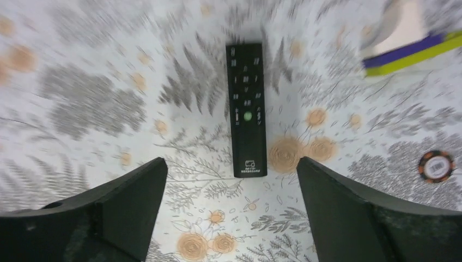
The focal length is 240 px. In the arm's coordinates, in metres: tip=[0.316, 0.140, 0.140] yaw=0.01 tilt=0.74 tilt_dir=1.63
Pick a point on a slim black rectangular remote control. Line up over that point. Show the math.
Slim black rectangular remote control: pixel (246, 117)
Going straight down, the gripper lands at: (238, 135)
Gap right in the picture ≈ 0.009 m
Gap up in the picture ≈ 0.021 m
Picture right, in the arm's axes = (cos(yaw), sin(yaw)) = (cos(0.01), sin(0.01)) = (1.000, 0.010)
Picture up, in the arm's axes = (-sin(yaw), cos(yaw)) = (-0.010, 1.000)
Move = gap right · picture right + gap up · picture up = 0.009 · (1.000, 0.010) + 0.021 · (-0.010, 1.000) = (0.009, 0.021) m
Target = tip + move = (0.316, 0.140) + (0.009, 0.021) = (0.325, 0.161) m
Length of the move = √(0.009² + 0.021²) = 0.023 m
Lined up before the move (within 0.02 m)? 0.023 ≥ 0.02, so no
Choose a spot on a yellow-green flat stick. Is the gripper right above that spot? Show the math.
Yellow-green flat stick: pixel (412, 57)
Going straight down, the gripper lands at: (238, 135)
Gap right in the picture ≈ 0.172 m
Gap up in the picture ≈ 0.079 m
Picture right, in the arm's axes = (cos(yaw), sin(yaw)) = (cos(0.01), sin(0.01)) = (1.000, 0.010)
Picture up, in the arm's axes = (-sin(yaw), cos(yaw)) = (-0.010, 1.000)
Move = gap right · picture right + gap up · picture up = 0.172 · (1.000, 0.010) + 0.079 · (-0.010, 1.000) = (0.171, 0.081) m
Target = tip + move = (0.316, 0.140) + (0.171, 0.081) = (0.487, 0.221) m
Length of the move = √(0.171² + 0.081²) = 0.189 m
Lined up (within 0.02 m)? 0.189 ≥ 0.02, so no
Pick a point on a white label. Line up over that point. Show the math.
White label: pixel (436, 165)
Going straight down, the gripper lands at: (238, 135)
Gap right in the picture ≈ 0.234 m
Gap up in the picture ≈ -0.038 m
Picture right, in the arm's axes = (cos(yaw), sin(yaw)) = (cos(0.01), sin(0.01)) = (1.000, 0.010)
Picture up, in the arm's axes = (-sin(yaw), cos(yaw)) = (-0.010, 1.000)
Move = gap right · picture right + gap up · picture up = 0.234 · (1.000, 0.010) + (-0.038) · (-0.010, 1.000) = (0.234, -0.036) m
Target = tip + move = (0.316, 0.140) + (0.234, -0.036) = (0.550, 0.104) m
Length of the move = √(0.234² + (-0.036)²) = 0.237 m
Lined up before the move (within 0.02 m)? 0.237 ≥ 0.02, so no
